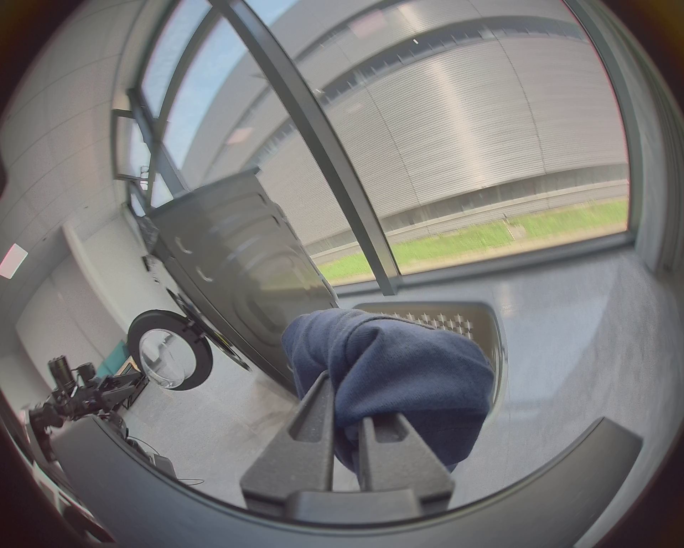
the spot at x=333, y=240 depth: 42.3 in
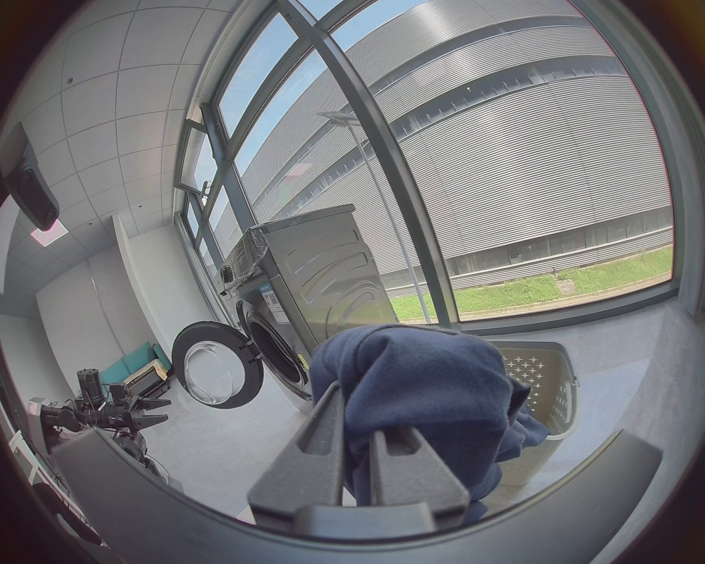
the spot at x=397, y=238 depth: 39.3 in
